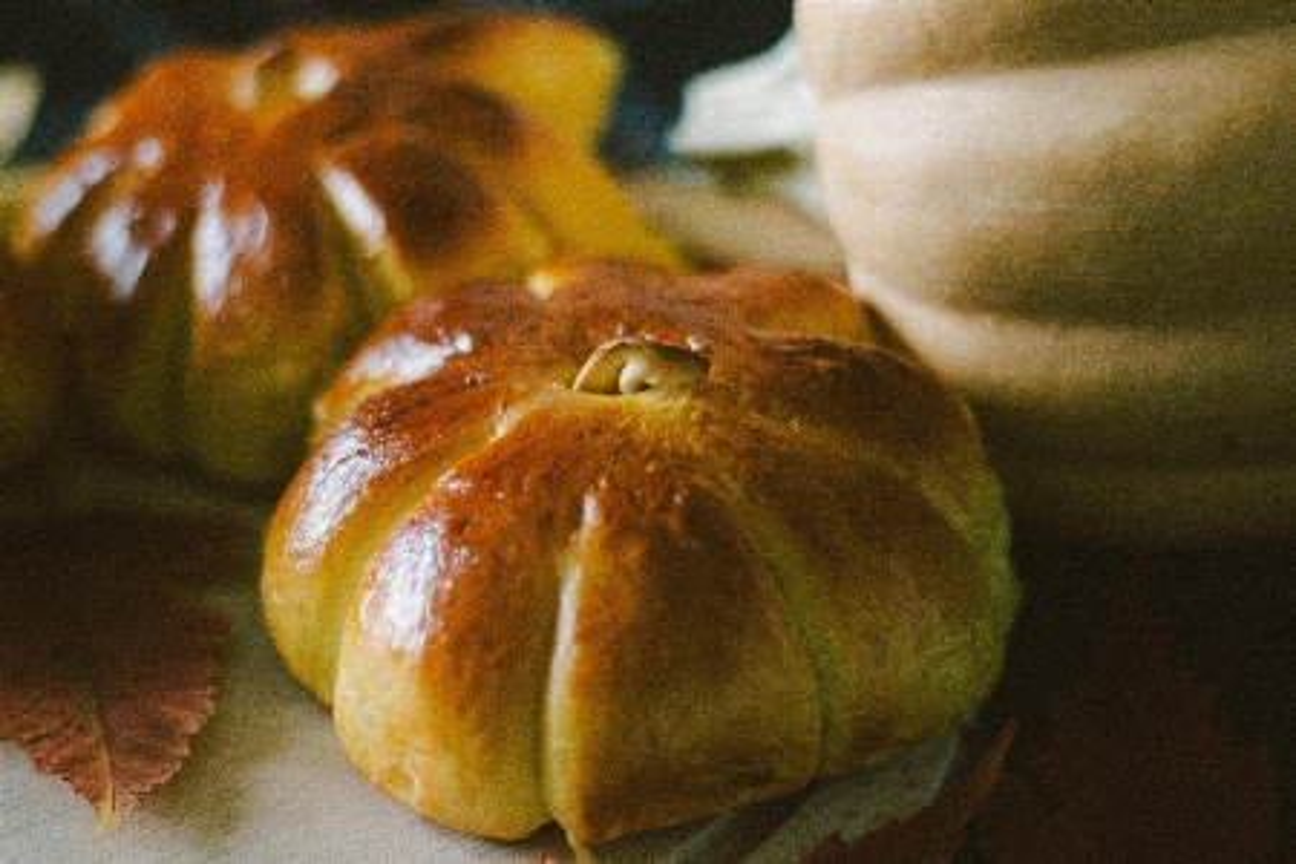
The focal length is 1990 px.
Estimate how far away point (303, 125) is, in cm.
34.5
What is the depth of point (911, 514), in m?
0.268
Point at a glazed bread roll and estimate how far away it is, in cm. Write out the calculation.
Pixel: (637, 551)
Endpoints: (263, 574), (1006, 528)
Span in pixels = sqrt((1006 - 263)**2 + (574 - 528)**2) = 744 px
Physical span ~ 9.8 cm
Depth = focal length * physical span / span in pixels = 1990 * 9.8 / 744 = 26.2 cm
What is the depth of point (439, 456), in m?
0.274
